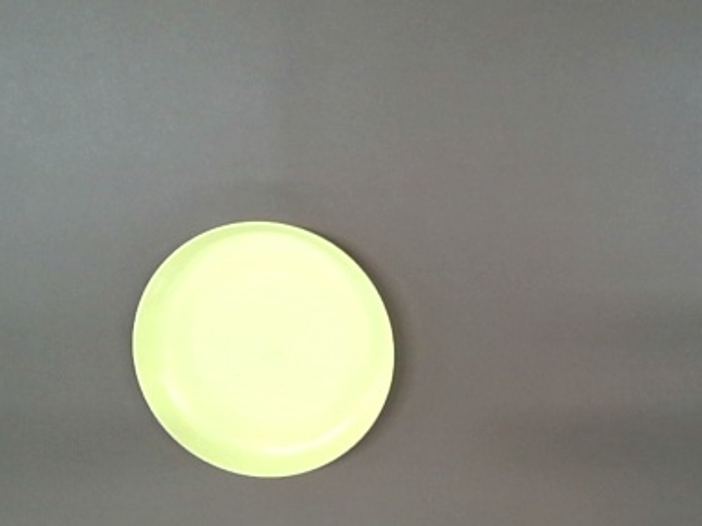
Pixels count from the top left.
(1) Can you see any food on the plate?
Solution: No, the plate is empty.
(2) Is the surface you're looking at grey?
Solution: Yes, the surface is grey.
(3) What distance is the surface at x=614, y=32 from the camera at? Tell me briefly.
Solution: The depth of the surface at x=614, y=32 is 47.4 centimetres.
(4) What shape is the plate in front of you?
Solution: The plate is round.
